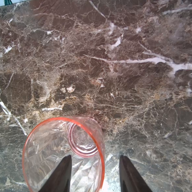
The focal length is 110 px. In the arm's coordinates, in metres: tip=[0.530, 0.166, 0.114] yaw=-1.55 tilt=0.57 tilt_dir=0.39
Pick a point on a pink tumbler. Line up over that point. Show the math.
Pink tumbler: at (63, 151)
Spot straight below the gripper: (105, 135)
Error right in the image ≈ -0.078 m
Error up in the image ≈ -0.029 m
Image right, in the arm's axes = (cos(yaw), sin(yaw)) = (cos(-1.55), sin(-1.55)) = (0.021, -1.000)
Image up, in the arm's axes = (-sin(yaw), cos(yaw)) = (1.000, 0.021)
Move = error right * image right + error up * image up = -0.078 * (0.021, -1.000) + (-0.029) * (1.000, 0.021) = (-0.031, 0.077) m
Goal = tip + move = (0.530, 0.166) + (-0.031, 0.077) = (0.499, 0.243) m
Distance to move = sqrt((-0.031)^2 + 0.077^2) = 0.083 m
Lined up before moving (within 0.02 m)? 0.083 >= 0.02, so no
